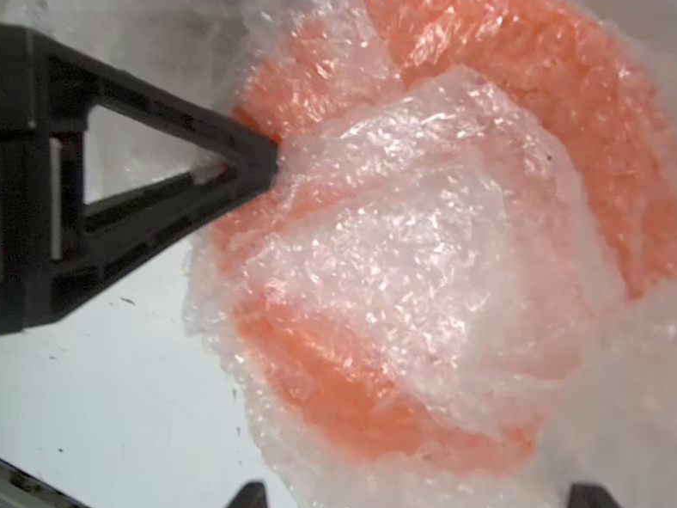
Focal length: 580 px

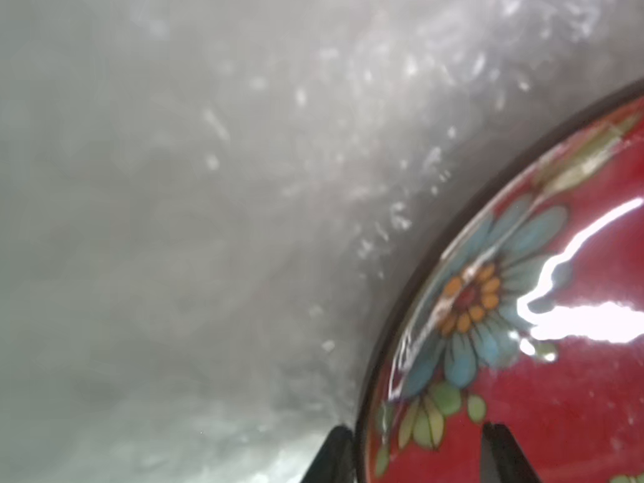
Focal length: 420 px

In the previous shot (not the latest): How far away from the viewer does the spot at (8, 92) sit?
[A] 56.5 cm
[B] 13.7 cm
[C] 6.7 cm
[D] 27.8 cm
B
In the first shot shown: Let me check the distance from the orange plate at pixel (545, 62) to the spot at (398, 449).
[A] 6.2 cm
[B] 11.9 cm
B
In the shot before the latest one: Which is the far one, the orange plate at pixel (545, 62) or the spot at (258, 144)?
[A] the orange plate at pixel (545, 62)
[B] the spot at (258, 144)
B
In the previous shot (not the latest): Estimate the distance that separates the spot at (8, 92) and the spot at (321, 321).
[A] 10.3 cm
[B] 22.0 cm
A
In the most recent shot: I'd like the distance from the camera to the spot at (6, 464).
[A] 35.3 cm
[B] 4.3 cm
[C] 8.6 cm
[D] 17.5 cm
C
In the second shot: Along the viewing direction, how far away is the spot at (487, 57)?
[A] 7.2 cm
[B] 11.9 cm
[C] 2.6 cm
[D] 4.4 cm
A
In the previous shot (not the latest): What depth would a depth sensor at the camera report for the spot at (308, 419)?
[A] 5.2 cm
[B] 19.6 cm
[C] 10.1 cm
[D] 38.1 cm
B
